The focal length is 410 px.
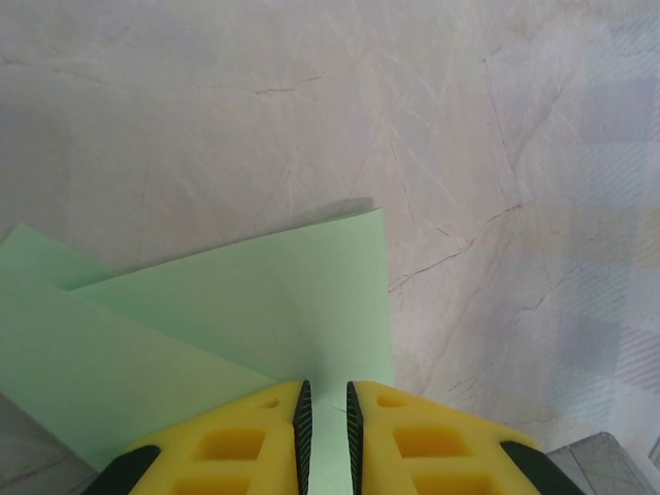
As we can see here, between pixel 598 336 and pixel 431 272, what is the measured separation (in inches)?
7.91

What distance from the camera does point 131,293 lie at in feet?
0.220

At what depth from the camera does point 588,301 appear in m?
0.232

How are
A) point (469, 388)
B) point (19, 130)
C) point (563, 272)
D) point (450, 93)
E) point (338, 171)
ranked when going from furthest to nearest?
1. point (563, 272)
2. point (469, 388)
3. point (450, 93)
4. point (338, 171)
5. point (19, 130)

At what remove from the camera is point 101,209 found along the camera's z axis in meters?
0.063

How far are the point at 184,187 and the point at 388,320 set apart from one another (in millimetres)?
67

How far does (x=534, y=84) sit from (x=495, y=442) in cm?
13.9

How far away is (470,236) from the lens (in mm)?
136

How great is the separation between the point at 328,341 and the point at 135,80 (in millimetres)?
68

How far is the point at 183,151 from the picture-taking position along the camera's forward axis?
0.070 metres

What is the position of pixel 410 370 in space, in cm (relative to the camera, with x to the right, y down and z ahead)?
(2.7, 3.7, 12.3)

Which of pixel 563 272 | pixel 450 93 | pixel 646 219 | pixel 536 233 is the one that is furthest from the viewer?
pixel 646 219

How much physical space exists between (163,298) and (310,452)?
0.056 meters

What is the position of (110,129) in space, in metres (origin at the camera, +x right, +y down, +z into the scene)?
(-0.033, -0.018, 0.062)

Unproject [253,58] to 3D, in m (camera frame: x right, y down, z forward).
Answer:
(-0.013, -0.036, 0.076)

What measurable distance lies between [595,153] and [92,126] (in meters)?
0.230

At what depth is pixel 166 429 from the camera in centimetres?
6.9

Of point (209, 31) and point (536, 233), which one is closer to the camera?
point (209, 31)

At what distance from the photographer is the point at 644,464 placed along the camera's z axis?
119mm

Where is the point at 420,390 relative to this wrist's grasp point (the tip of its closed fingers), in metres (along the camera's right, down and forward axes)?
(0.030, 0.010, 0.036)

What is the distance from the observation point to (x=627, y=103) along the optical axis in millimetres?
231

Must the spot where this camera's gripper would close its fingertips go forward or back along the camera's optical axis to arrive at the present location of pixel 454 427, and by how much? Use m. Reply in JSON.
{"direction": "back", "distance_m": 0.024}

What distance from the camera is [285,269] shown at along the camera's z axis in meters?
0.087

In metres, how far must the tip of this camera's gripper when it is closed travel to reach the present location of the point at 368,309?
0.026

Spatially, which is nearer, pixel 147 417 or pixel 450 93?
pixel 147 417

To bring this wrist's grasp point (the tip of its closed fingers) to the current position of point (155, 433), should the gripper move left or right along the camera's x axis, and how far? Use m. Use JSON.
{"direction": "left", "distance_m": 0.029}

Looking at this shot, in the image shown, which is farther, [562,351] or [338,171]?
[562,351]
